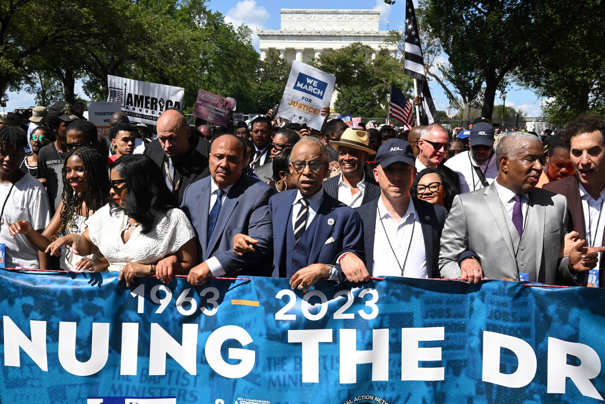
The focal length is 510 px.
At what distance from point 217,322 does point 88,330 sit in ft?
2.82

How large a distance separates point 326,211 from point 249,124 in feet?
43.2

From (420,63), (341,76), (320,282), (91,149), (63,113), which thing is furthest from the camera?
(341,76)

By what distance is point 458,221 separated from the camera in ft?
11.3

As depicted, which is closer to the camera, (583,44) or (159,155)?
(159,155)

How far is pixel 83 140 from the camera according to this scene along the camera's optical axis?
17.9ft

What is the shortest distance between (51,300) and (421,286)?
2.42 metres

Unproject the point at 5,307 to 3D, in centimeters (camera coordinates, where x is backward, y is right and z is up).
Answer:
(-337, -198, -70)

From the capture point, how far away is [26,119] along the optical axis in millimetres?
18938

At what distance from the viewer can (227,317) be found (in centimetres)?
327

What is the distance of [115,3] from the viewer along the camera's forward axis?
31.4 meters

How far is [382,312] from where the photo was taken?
317cm

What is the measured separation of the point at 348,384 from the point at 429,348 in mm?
550

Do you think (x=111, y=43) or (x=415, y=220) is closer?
(x=415, y=220)

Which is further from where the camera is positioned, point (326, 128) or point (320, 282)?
point (326, 128)

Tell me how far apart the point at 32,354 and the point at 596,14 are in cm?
2190

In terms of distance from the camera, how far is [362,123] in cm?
2095

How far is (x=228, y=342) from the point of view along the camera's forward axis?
324cm

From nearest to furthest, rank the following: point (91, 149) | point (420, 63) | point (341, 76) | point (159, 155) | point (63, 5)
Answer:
point (91, 149), point (159, 155), point (420, 63), point (63, 5), point (341, 76)

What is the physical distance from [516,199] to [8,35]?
22.1m

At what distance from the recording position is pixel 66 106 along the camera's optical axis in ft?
26.0

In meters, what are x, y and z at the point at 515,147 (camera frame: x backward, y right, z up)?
(-3.38, 1.43, 0.37)

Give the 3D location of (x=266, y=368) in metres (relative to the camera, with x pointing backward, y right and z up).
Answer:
(-3.19, -0.22, -1.05)
